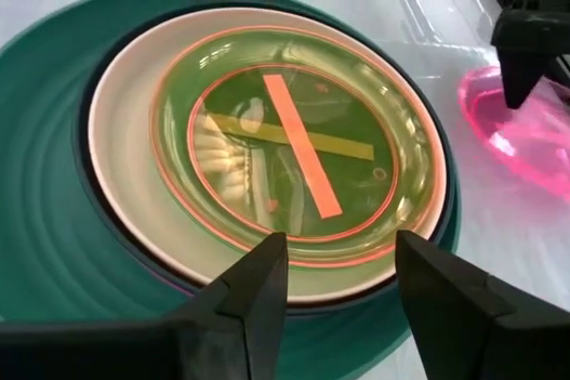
Is the separation between the wide dark green plate located at column 51, row 270 and the tool tip below 7 centimeters?
no
